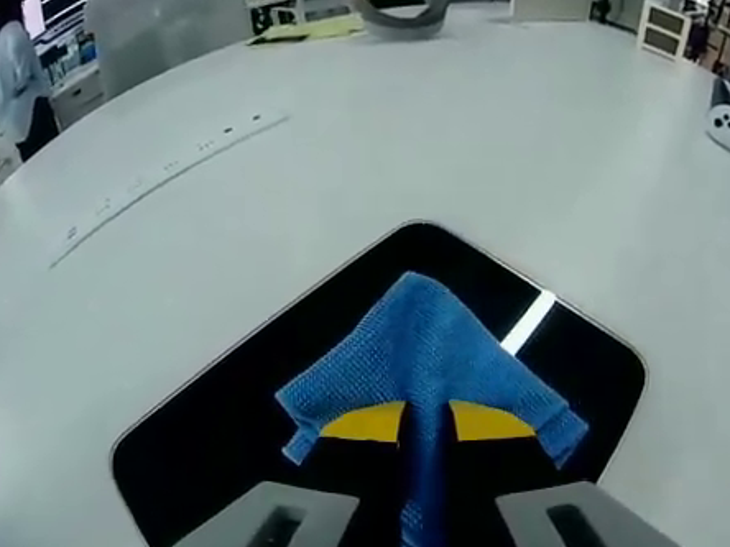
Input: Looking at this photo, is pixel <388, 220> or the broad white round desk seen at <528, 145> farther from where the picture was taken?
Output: the broad white round desk seen at <528, 145>
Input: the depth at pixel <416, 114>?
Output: 31.0 centimetres
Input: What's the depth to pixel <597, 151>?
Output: 25.2 centimetres
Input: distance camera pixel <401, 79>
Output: 38.1 centimetres
